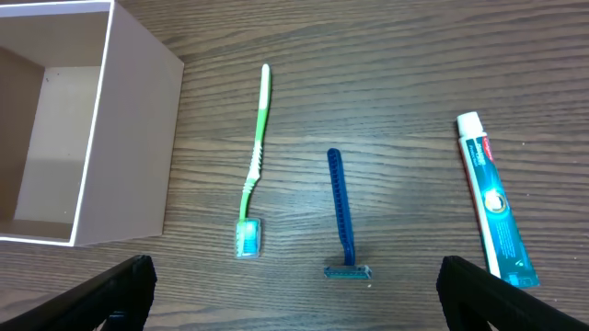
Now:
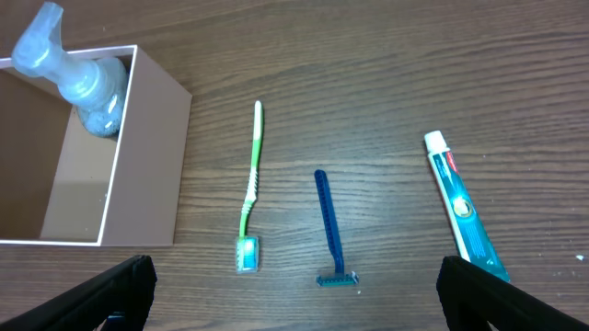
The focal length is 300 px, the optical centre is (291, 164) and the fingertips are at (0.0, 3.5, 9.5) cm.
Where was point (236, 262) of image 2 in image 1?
[235, 246]
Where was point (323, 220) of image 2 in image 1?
[335, 205]
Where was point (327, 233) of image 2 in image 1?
[338, 220]
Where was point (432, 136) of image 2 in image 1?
[466, 118]
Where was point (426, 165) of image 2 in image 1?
[456, 150]
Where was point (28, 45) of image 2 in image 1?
out of view
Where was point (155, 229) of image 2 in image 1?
[144, 214]
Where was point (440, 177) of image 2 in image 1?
[472, 166]
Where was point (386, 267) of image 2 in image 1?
[401, 260]
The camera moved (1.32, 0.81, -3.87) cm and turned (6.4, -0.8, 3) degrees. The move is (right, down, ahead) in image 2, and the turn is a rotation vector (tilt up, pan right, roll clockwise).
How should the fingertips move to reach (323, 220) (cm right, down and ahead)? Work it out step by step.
Match in image 1: (335, 205)
Lens distortion: small
Without the rotation = (335, 205) rotated by (-6.4, 0.8, -3) degrees = (343, 237)
Disparity in x = 343 - 323 = 20 px
Pixels from centre = 343 - 291 = 52 px
Depth = (focal length * move right - pixels from centre * move ahead) / disparity = (300 * 1.32 - 52 * (-3.87)) / 20 = (396 - (-201.24)) / 20 = 597.24 / 20 = 29.9 cm
Right of the camera = (x - centre x) * depth / focal length = (323 - 291) * 29.9 / 300 = 3.2 cm
Down from the camera = (y - centre y) * depth / focal length = (220 - 164) * 29.9 / 300 = 5.6 cm
From the fingertips = (right, down, depth) - fingertips = (3.2, 5.6, 29.9) - (0.0, 3.5, 9.5) = (3.2, 2.1, 20.4) cm
Would the fingertips close on that exact spot? no
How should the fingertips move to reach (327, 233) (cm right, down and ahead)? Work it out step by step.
Match in image 1: (338, 220)
Lens distortion: small
Without the rotation = (338, 220) rotated by (-6.4, 0.8, -3) degrees = (348, 253)
Disparity in x = 348 - 327 = 21 px
Pixels from centre = 348 - 291 = 57 px
Depth = (focal length * move right - pixels from centre * move ahead) / disparity = (300 * 1.32 - 57 * (-3.87)) / 21 = (396 - (-220.59)) / 21 = 616.59 / 21 = 29.4 cm
Right of the camera = (x - centre x) * depth / focal length = (327 - 291) * 29.4 / 300 = 3.5 cm
Down from the camera = (y - centre y) * depth / focal length = (233 - 164) * 29.4 / 300 = 6.8 cm
From the fingertips = (right, down, depth) - fingertips = (3.5, 6.8, 29.4) - (0.0, 3.5, 9.5) = (3.5, 3.3, 19.9) cm
Would the fingertips close on that exact spot? no
